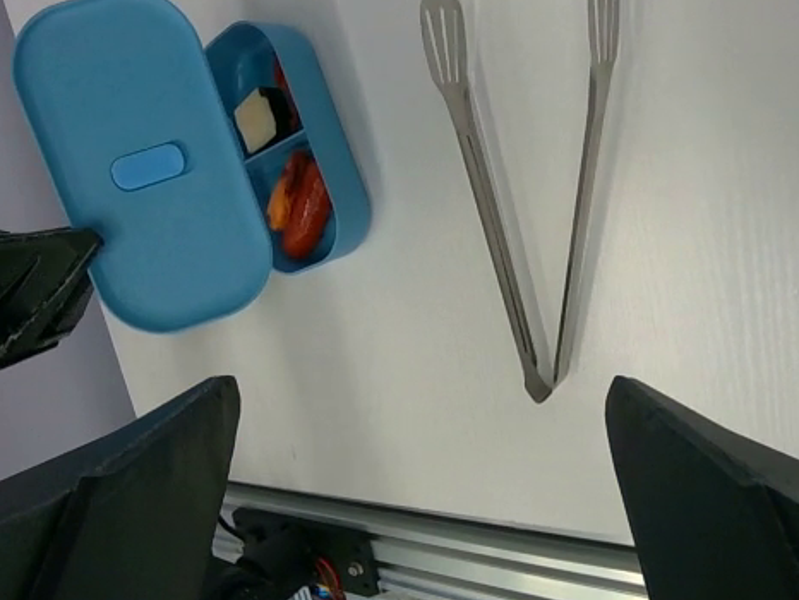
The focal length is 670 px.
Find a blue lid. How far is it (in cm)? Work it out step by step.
Pixel: (119, 95)
Edges: (59, 191), (230, 125)
Apparent span = √((230 - 59)² + (191 - 125)²) = 183 px
Real span ≈ 10.1 cm
Distance from the camera = focal length × real span / apparent span = 670 × 10.1 / 183 = 37.0 cm
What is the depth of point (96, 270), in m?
0.377
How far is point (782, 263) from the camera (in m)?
0.364
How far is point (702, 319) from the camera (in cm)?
39.8
